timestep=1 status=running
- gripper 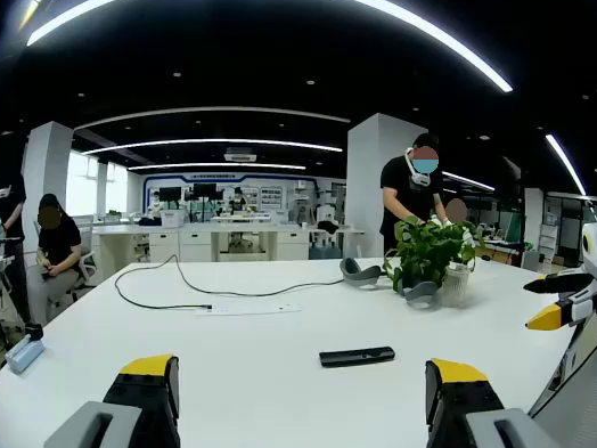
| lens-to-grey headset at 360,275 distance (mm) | 825 |
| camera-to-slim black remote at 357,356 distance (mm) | 392 |
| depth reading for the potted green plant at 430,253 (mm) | 685 |
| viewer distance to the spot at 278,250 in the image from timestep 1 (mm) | 2863 |
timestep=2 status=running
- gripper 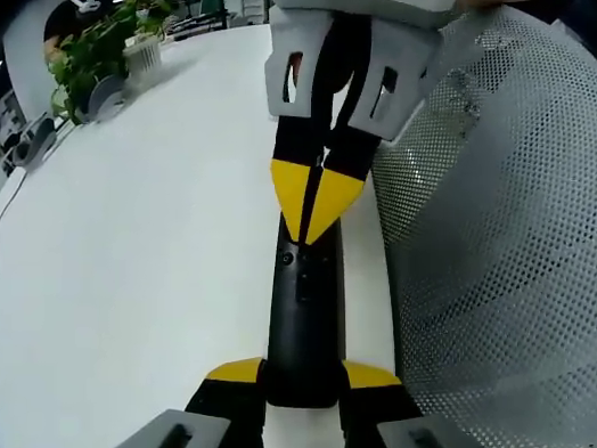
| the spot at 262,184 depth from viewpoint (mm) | 198 |
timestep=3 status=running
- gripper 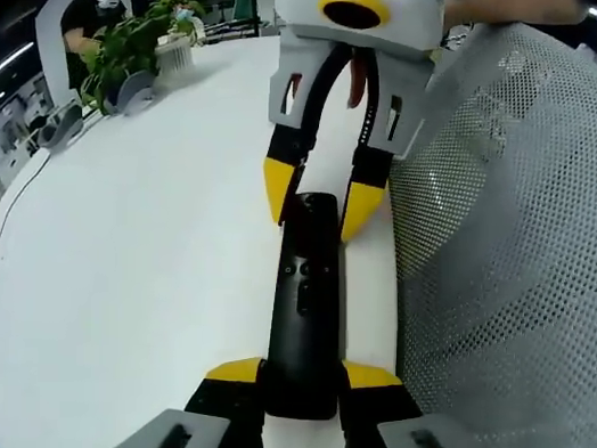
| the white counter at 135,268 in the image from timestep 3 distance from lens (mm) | 157 |
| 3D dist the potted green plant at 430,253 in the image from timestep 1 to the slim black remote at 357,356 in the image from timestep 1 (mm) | 456 |
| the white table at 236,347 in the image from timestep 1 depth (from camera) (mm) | 434 |
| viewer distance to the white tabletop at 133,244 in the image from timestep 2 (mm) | 165 |
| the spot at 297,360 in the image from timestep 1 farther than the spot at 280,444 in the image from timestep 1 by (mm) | 194 |
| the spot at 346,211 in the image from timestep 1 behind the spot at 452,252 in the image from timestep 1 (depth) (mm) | 3303 |
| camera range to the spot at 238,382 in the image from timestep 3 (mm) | 73 |
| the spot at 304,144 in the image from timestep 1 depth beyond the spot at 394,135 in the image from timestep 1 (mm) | 1720 |
